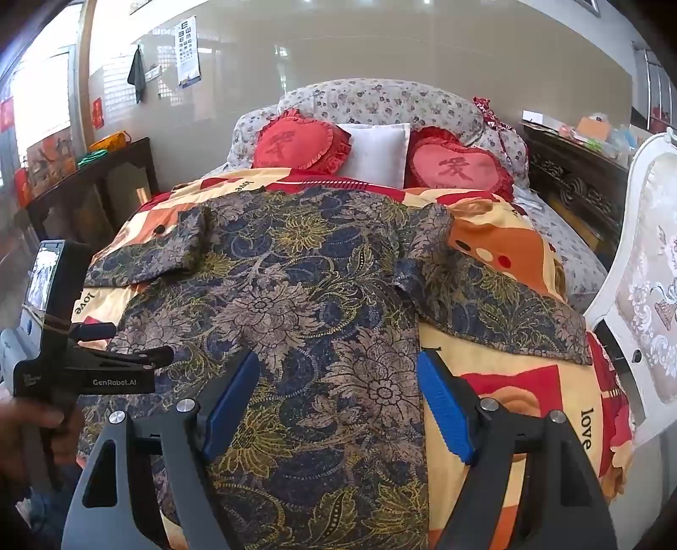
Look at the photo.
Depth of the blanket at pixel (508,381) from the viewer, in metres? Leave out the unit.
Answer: 0.262
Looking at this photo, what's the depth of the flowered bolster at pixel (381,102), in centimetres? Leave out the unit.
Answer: 87.5
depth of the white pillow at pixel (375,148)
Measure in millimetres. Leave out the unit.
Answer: 855
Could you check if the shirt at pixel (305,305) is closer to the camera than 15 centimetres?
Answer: no
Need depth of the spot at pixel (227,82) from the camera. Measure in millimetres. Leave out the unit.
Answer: 1070
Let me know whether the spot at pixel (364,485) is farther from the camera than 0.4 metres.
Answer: no
